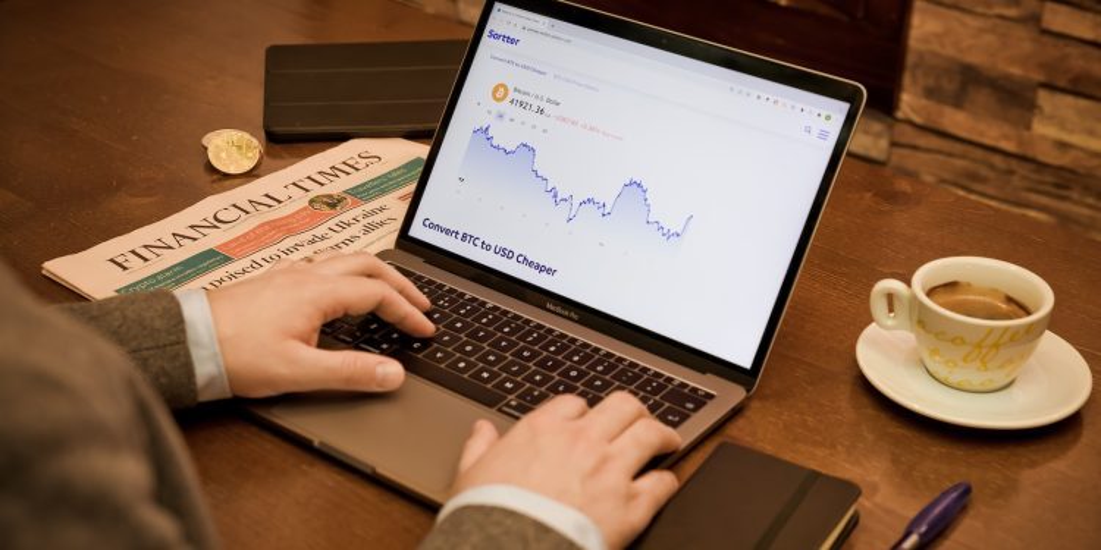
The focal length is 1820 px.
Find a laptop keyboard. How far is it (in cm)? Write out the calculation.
Position in the image: (513, 357)
Endpoints: (325, 324), (712, 398)
Apparent size = √((712 − 325)² + (398 − 324)²) = 394 px
True size ≈ 25.6 cm
Depth = focal length × true size / apparent size = 1820 × 25.6 / 394 = 118.3 cm
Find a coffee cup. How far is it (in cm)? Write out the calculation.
Position in the image: (968, 319)
Endpoints: (871, 304), (1045, 329)
Apparent size = √((1045 − 871)² + (329 − 304)²) = 176 px
True size ≈ 11.1 cm
Depth = focal length × true size / apparent size = 1820 × 11.1 / 176 = 114.8 cm
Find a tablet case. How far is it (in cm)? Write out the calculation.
Position in the image: (358, 88)
Endpoints: (264, 99), (454, 79)
Apparent size = √((454 − 264)² + (99 − 79)²) = 191 px
True size ≈ 16.3 cm
Depth = focal length × true size / apparent size = 1820 × 16.3 / 191 = 155.3 cm
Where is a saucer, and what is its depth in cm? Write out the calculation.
Position in the image: (991, 411)
Endpoints: (862, 370), (1088, 396)
Apparent size = √((1088 − 862)² + (396 − 370)²) = 227 px
True size ≈ 14.5 cm
Depth = focal length × true size / apparent size = 1820 × 14.5 / 227 = 116.3 cm
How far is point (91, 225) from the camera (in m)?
1.37
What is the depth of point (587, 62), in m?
1.25
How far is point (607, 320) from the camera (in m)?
1.21
